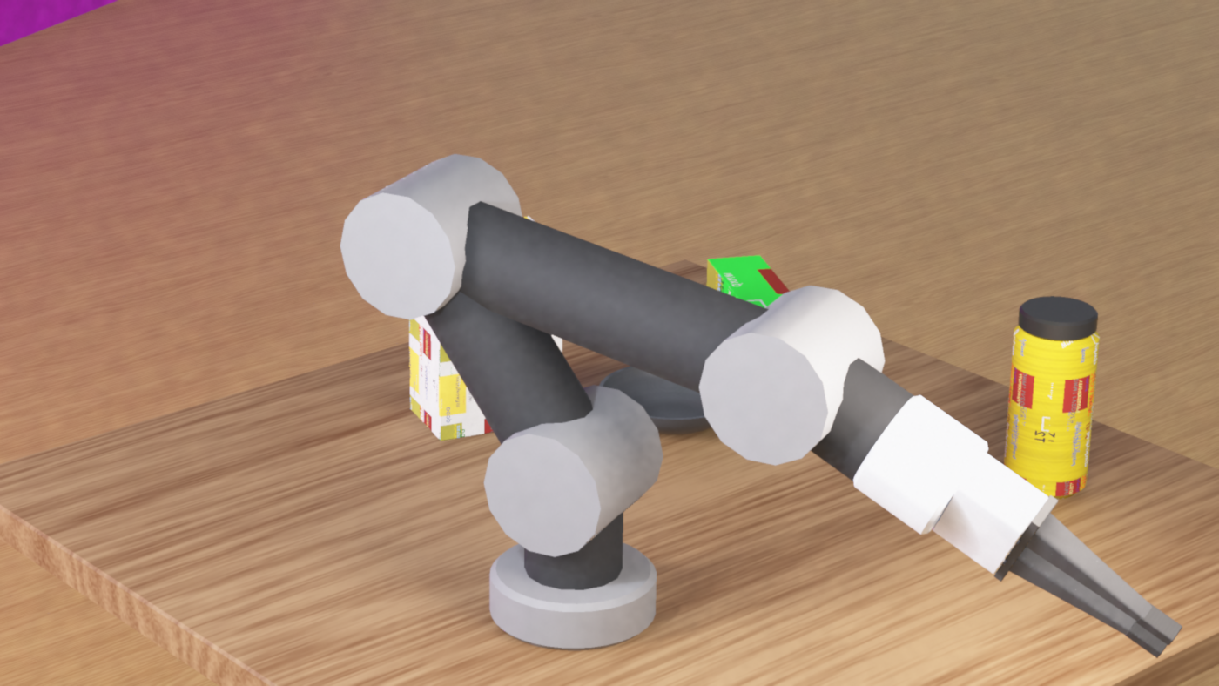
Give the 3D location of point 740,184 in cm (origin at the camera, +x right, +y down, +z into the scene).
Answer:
(25.2, -30.3, 520.2)

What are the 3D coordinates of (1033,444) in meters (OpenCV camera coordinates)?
(0.315, 0.076, 2.017)

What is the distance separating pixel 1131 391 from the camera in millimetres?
4284

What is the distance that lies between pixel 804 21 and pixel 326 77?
118.1cm

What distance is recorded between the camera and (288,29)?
6184 millimetres

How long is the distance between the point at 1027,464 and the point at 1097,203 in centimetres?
318.9

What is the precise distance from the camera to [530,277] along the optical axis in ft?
5.706

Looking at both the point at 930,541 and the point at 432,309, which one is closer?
the point at 432,309

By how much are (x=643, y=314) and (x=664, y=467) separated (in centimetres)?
38.8

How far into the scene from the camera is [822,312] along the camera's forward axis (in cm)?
169.2

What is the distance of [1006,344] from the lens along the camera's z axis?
4.461 metres

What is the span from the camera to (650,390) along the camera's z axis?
2.195m

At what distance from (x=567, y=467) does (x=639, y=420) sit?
82 millimetres

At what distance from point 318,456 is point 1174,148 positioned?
12.028 ft

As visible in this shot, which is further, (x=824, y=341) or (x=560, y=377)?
(x=560, y=377)

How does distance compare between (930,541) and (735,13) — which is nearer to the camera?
(930,541)

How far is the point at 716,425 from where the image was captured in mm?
1687

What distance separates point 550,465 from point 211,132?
149.70 inches

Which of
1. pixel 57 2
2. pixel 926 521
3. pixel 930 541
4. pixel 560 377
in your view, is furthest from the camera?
pixel 57 2

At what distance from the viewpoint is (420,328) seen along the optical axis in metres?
2.124

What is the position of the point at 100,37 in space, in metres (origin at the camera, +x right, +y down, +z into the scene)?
(-1.144, -0.686, 6.092)

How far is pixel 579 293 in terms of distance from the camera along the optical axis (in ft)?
5.661

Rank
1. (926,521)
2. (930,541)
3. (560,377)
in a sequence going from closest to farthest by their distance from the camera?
1. (926,521)
2. (560,377)
3. (930,541)
